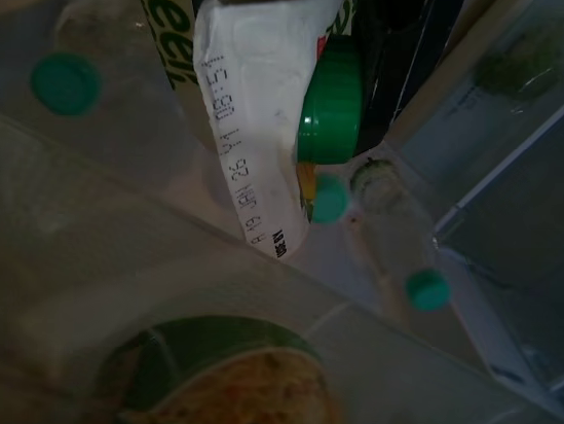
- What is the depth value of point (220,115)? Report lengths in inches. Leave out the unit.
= 2.5
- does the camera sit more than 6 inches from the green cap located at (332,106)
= no
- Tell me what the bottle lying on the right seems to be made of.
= It seems to be made of clear plastic.
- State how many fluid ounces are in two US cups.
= Two US cups hold 16 US fluid ounces.
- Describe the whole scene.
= This is a dim, tilted view of what looks like the inside of a fridge. A carton with a printed white top stands near the upper middle, with clear bottles around it. In the foreground is a blurry, see-through surface with a green and orange-brown design showing.
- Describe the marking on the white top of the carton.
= It has a line of dark, dotted printed characters that looks like a date and time stamp.
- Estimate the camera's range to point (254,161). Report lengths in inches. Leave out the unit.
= 2.8
